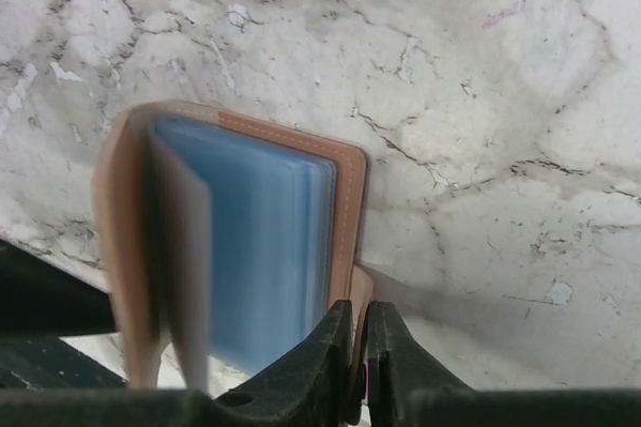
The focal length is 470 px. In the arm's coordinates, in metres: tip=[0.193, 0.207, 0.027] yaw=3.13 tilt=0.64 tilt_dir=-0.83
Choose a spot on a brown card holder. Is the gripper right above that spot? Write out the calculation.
Brown card holder: at (149, 217)
Spot straight below the gripper: (385, 287)
Offset right in the image ~ -0.084 m
Offset up in the image ~ 0.020 m
Image right, in the arm's axes = (cos(yaw), sin(yaw)) = (cos(3.13), sin(3.13)) = (-1.000, 0.012)
Image up, in the arm's axes = (-sin(yaw), cos(yaw)) = (-0.012, -1.000)
Move = offset right * image right + offset up * image up = -0.084 * (-1.000, 0.012) + 0.020 * (-0.012, -1.000) = (0.084, -0.021) m
Target = tip + move = (0.193, 0.207) + (0.084, -0.021) = (0.277, 0.186) m
Distance to move = sqrt(0.084**2 + (-0.021)**2) = 0.087 m
Lined up (within 0.02 m)? 0.087 >= 0.02, so no
